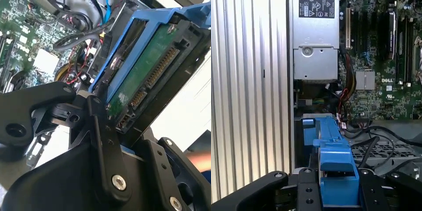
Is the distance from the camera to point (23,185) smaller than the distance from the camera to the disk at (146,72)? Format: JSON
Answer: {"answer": true}
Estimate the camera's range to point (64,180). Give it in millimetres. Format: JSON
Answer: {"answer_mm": 61}
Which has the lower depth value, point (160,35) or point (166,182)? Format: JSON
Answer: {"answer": "point (166,182)"}
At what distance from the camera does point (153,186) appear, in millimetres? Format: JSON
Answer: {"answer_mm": 75}
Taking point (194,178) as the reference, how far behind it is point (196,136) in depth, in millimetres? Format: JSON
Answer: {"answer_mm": 400}
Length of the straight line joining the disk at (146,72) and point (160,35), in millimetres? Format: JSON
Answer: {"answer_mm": 24}
